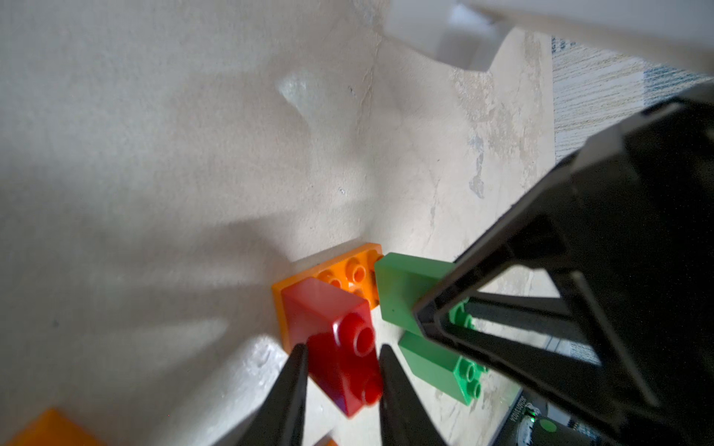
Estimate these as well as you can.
Am I, at my fingertips, closer than 2 inches to the red brick @ (328, 309)?
Yes.

